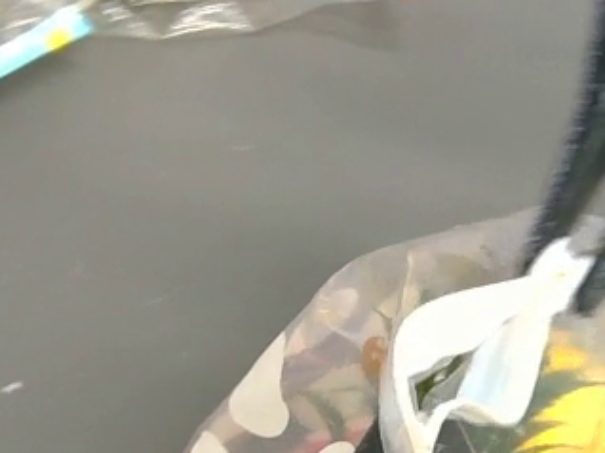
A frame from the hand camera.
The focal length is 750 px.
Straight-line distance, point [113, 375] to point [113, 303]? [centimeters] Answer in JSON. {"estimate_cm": 4}
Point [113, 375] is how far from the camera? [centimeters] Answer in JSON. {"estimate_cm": 38}
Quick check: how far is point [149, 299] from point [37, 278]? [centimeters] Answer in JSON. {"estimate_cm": 6}
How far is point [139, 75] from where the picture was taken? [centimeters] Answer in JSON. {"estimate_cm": 48}
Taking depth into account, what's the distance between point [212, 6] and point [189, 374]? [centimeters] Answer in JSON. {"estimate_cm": 24}
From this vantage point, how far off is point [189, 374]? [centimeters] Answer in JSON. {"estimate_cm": 38}
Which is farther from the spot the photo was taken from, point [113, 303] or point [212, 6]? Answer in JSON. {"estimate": "point [212, 6]"}
